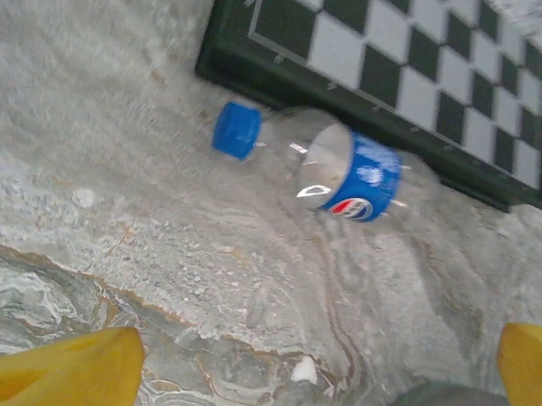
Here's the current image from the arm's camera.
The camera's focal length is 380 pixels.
Input: Looking from the blue-capped bottle at (332, 170) in the image, is the checkerboard at (404, 61) up or down?
Output: up
Input: Are the robot's fingers to the left of the checkerboard at (404, 61)? (Y/N)
Output: Y
